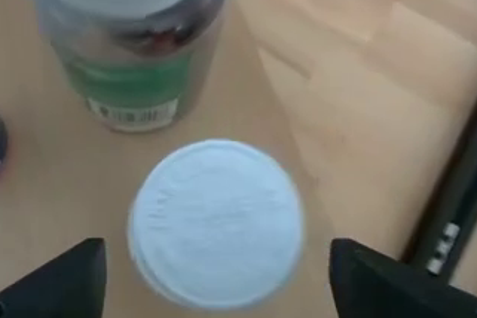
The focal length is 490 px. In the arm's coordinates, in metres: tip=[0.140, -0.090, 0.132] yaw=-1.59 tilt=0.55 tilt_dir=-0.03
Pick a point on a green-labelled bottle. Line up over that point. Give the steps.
Green-labelled bottle: pixel (125, 8)
Going straight down, the gripper lands at: (221, 256)
Offset right in the image ≈ -0.023 m
Offset up in the image ≈ 0.060 m
Image right, in the arm's axes = (cos(yaw), sin(yaw)) = (cos(-1.59), sin(-1.59)) = (-0.019, -1.000)
Image up, in the arm's axes = (-sin(yaw), cos(yaw)) = (1.000, -0.019)
Move = offset right × image right + offset up × image up = -0.023 × (-0.019, -1.000) + 0.060 × (1.000, -0.019) = (0.060, 0.022) m
New position = tip + move = (0.140, -0.090) + (0.060, 0.022) = (0.200, -0.068) m
Length of the move = √(0.060² + 0.022²) = 0.064 m
Lined up before moving (within 0.02 m)? 0.064 ≥ 0.02, so no
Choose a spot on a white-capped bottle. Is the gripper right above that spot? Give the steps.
White-capped bottle: pixel (214, 222)
Going straight down, the gripper lands at: (221, 256)
Offset right in the image ≈ -0.001 m
Offset up in the image ≈ 0.008 m
Image right, in the arm's axes = (cos(yaw), sin(yaw)) = (cos(-1.59), sin(-1.59)) = (-0.019, -1.000)
Image up, in the arm's axes = (-sin(yaw), cos(yaw)) = (1.000, -0.019)
Move = offset right × image right + offset up × image up = -0.001 × (-0.019, -1.000) + 0.008 × (1.000, -0.019) = (0.008, 0.001) m
New position = tip + move = (0.140, -0.090) + (0.008, 0.001) = (0.148, -0.089) m
Length of the move = √(0.008² + 0.001²) = 0.008 m
Lined up (within 0.02 m)? 0.008 < 0.02, so yes
